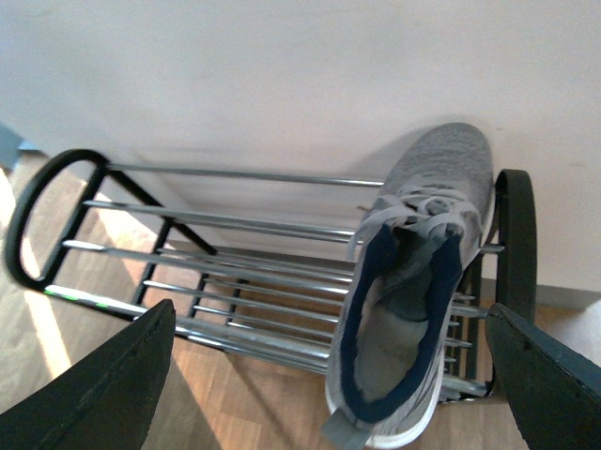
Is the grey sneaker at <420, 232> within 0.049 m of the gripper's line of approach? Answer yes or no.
no
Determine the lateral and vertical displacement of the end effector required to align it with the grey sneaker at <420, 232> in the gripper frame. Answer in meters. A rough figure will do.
right: 0.07, then down: 0.06
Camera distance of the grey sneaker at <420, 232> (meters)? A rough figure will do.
0.25
